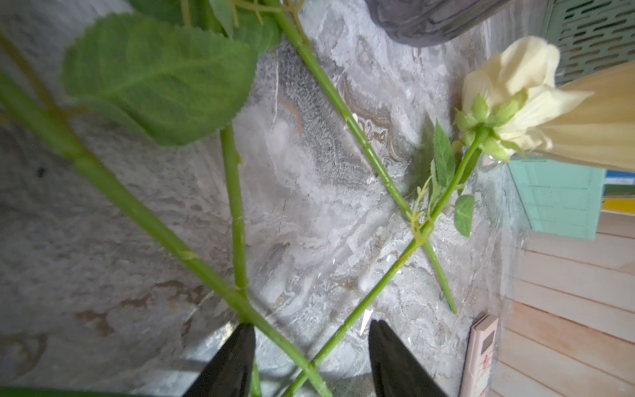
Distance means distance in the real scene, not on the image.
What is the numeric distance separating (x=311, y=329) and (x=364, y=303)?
41 mm

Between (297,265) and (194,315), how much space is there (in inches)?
1.97

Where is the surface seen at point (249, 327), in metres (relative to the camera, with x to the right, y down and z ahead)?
(-0.025, 0.047, 0.090)

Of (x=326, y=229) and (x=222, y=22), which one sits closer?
(x=222, y=22)

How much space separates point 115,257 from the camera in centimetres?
7.3

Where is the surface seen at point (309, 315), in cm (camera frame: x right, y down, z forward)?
(-0.1, 6.1, 12.8)

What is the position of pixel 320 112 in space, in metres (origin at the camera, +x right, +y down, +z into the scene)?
(0.004, -0.044, 0.115)

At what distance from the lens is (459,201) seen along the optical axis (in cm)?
18.2

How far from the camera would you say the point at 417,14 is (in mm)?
115

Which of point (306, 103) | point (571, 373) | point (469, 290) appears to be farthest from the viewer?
point (571, 373)

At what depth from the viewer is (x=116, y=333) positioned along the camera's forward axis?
2.99 inches

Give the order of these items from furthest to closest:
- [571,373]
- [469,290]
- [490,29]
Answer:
[571,373], [469,290], [490,29]

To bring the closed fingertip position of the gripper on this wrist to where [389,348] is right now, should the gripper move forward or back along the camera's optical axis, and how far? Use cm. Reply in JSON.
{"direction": "back", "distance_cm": 2.1}

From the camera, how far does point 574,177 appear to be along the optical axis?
0.293 metres

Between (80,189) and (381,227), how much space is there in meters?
0.152

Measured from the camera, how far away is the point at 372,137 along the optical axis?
141 mm

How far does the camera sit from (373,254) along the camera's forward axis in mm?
158

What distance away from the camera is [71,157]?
0.210 feet

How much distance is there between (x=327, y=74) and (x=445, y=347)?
0.314 meters

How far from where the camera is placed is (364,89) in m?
0.132

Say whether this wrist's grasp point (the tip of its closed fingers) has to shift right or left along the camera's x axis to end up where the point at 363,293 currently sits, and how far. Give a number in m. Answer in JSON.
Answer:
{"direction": "right", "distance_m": 0.036}

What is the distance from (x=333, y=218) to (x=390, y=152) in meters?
0.063

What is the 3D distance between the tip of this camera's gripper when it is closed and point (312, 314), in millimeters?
36

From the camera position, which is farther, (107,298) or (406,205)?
(406,205)

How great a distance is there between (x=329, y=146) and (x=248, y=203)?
53mm

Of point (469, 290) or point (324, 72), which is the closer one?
point (324, 72)

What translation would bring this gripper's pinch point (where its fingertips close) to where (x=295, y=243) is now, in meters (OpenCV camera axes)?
(-0.009, -0.030, 0.021)
